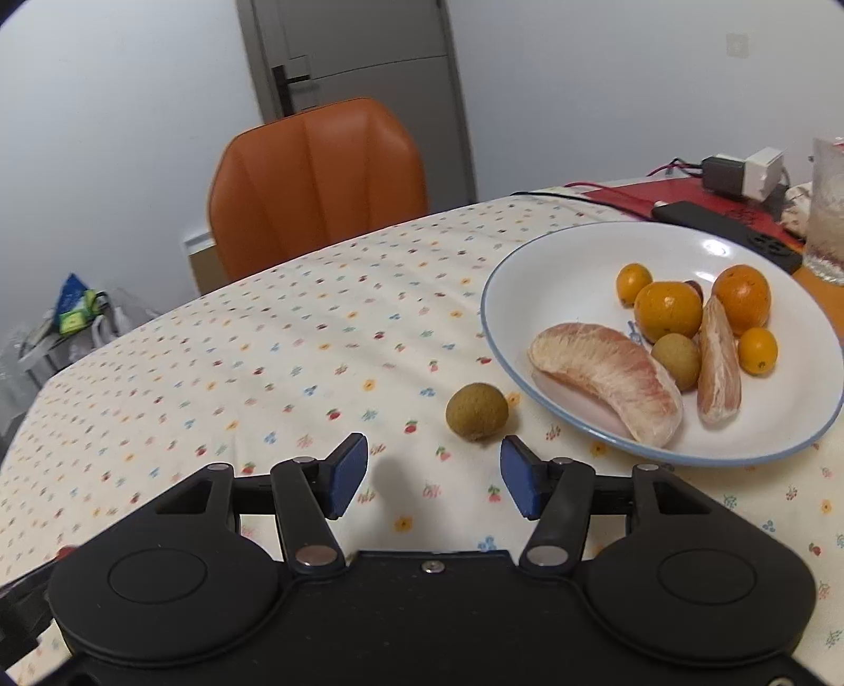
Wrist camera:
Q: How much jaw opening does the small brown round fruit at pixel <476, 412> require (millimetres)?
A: 29 mm
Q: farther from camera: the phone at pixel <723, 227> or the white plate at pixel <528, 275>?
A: the phone
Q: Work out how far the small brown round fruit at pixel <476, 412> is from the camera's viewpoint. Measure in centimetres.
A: 16.9 cm
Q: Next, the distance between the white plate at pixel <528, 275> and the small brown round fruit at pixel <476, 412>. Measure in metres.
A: 0.103 m
